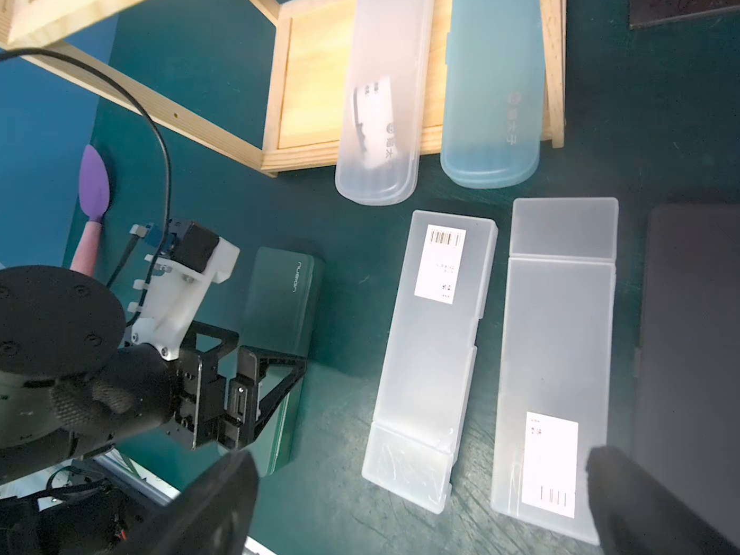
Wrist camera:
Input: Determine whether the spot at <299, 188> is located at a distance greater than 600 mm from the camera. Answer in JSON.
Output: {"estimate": false}
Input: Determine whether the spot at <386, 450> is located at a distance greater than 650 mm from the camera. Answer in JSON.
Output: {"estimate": false}
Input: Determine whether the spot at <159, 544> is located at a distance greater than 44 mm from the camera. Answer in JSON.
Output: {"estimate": true}
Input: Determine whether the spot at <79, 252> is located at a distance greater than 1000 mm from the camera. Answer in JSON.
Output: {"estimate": false}
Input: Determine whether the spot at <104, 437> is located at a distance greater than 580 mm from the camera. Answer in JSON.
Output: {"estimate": false}
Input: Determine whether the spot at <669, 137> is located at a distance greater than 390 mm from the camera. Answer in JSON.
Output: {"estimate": false}
